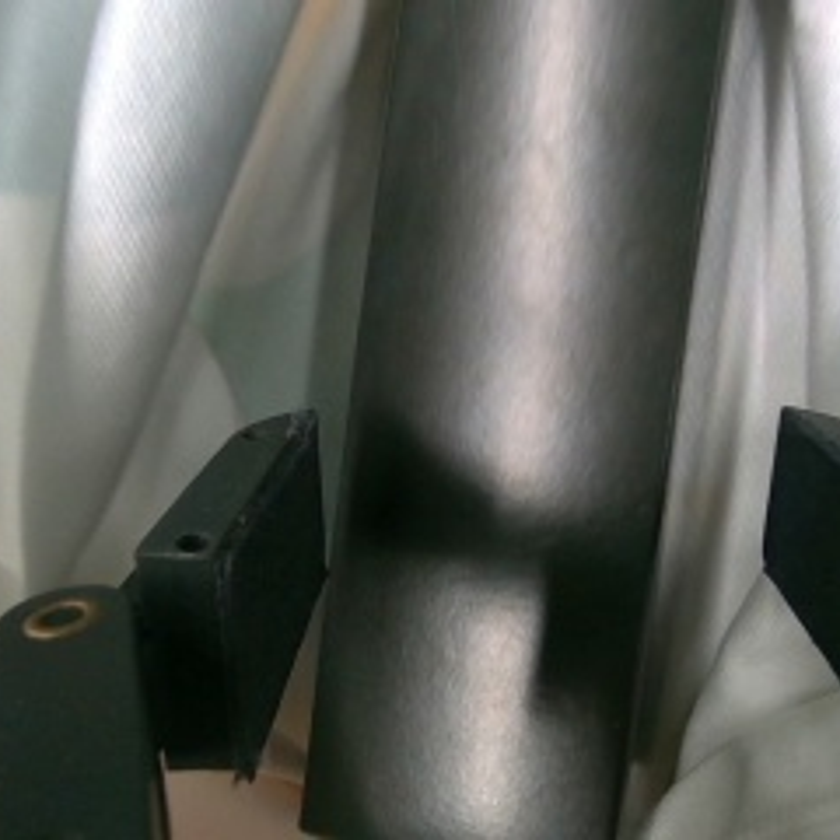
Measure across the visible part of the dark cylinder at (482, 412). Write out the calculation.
True size ≈ 4.0 cm
Opposite edges: (351, 396), (670, 437)
Size in pixels = √((670 - 351)² + (437 - 396)²) = 322 px
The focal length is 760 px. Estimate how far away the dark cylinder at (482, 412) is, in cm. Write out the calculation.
Depth = focal length · true size / size in pixels = 760 · 4.0 / 322 = 9.4 cm
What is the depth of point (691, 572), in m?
0.155
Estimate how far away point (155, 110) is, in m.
0.098
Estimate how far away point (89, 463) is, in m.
0.113
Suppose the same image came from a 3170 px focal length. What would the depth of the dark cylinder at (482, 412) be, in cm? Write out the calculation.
Depth = focal length · true size / size in pixels = 3170 · 4.0 / 322 = 39.4 cm
